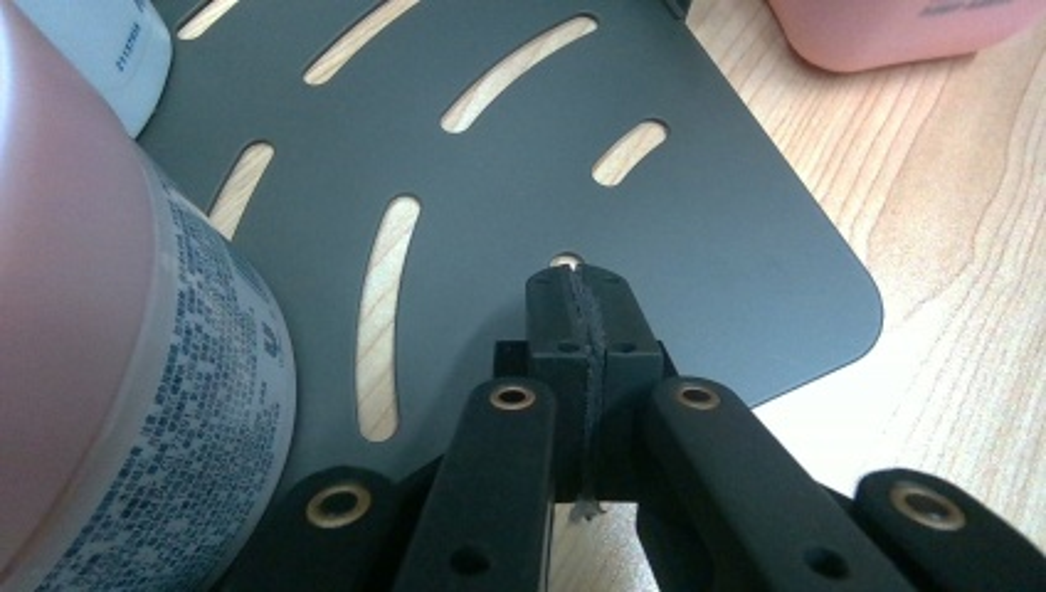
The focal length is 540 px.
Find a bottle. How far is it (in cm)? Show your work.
Position in the image: (852, 35)
Edge pixels: (788, 35), (1010, 35)
Apparent span = 1010 - 788 = 222 px
Real span ≈ 5.5 cm
Depth = focal length * real span / apparent span = 540 * 5.5 / 222 = 13.4 cm
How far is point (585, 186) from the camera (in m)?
0.13
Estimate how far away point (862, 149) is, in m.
0.14
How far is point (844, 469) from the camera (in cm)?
10.5
